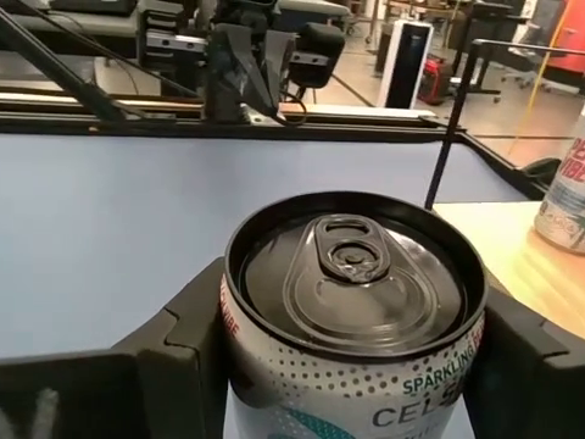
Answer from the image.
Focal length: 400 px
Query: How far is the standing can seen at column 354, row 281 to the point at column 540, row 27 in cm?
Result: about 494.7 cm
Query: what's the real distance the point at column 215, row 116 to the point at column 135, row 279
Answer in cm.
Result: about 30.8 cm
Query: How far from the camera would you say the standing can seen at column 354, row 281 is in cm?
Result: about 8.1 cm
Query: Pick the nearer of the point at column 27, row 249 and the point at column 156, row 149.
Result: the point at column 27, row 249
